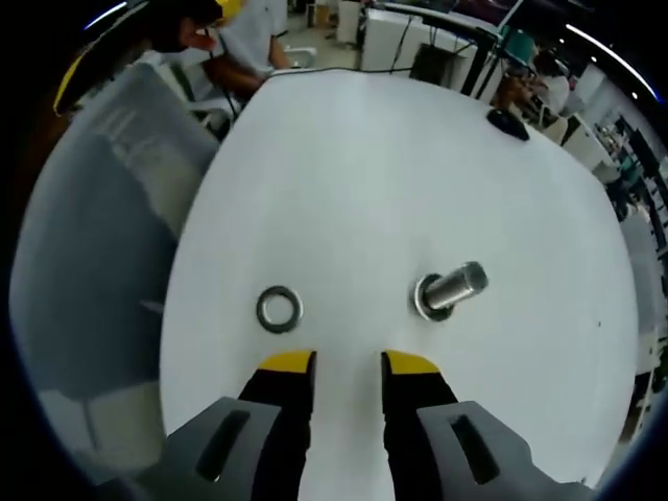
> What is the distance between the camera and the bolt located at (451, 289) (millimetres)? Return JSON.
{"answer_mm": 113}
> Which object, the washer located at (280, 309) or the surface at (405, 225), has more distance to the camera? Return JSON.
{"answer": "surface at (405, 225)"}
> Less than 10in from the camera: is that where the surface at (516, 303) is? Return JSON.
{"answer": true}
